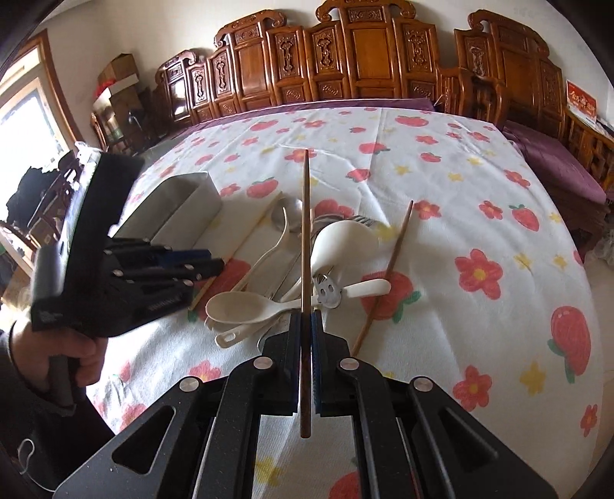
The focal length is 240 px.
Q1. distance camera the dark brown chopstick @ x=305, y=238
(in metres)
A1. 0.149

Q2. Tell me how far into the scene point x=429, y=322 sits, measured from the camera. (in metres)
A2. 0.165

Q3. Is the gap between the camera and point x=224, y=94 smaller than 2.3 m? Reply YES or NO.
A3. YES.

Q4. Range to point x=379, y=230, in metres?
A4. 0.237

